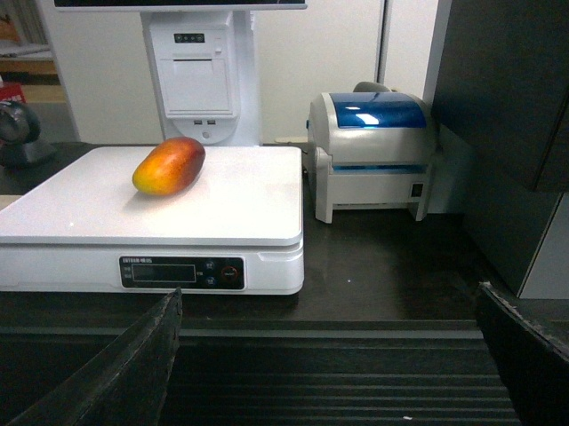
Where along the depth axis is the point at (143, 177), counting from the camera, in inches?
16.2 in

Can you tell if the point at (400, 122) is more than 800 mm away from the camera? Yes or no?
No

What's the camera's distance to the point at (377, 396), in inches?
17.0 in

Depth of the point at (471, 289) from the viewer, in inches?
16.9 in

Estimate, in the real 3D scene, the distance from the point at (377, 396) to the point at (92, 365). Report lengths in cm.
43.0 cm

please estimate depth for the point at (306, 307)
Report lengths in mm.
404 mm

